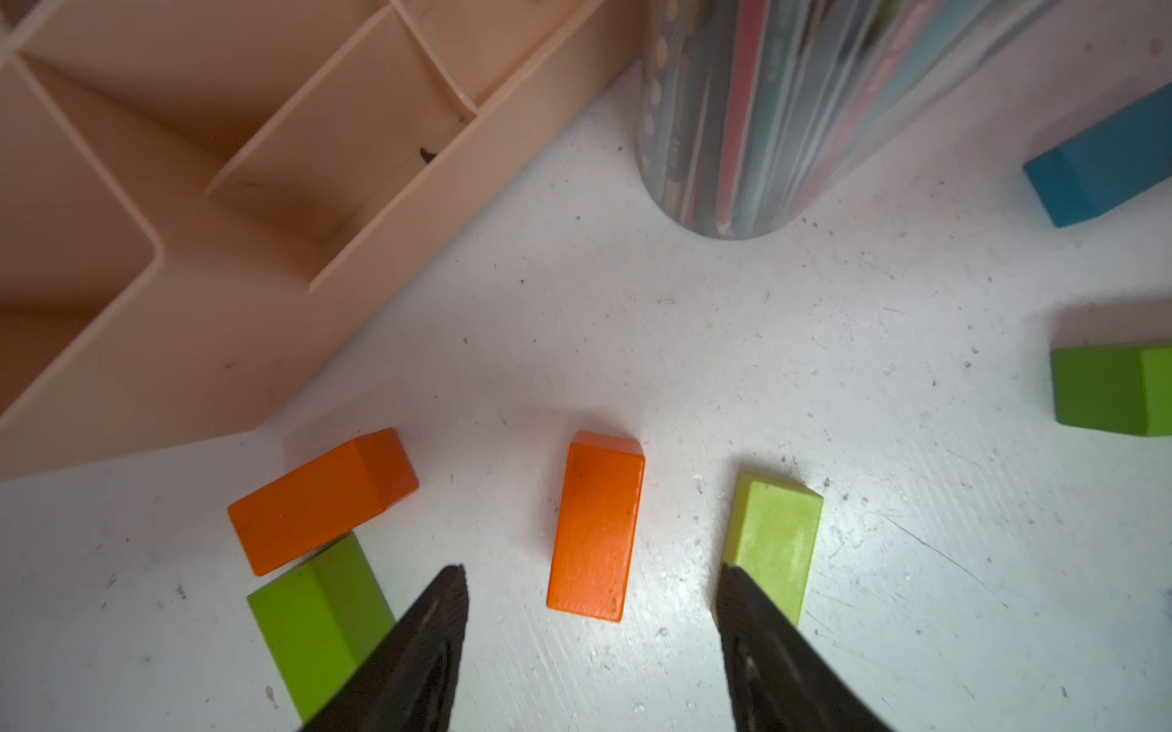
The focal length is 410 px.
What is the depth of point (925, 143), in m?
0.176
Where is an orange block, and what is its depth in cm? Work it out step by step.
Position in the image: (348, 486)
Edges: (305, 465), (342, 534)
Span in the image = sqrt((342 - 305)^2 + (534 - 465)^2) = 78 px
Actual span: about 2.9 cm
Distance from the camera = focal length * actual span / span in the image = 410 * 2.9 / 78 = 15.2 cm
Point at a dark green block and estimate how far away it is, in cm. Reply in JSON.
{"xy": [323, 613], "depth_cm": 15.9}
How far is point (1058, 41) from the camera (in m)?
0.173
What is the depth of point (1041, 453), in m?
0.172
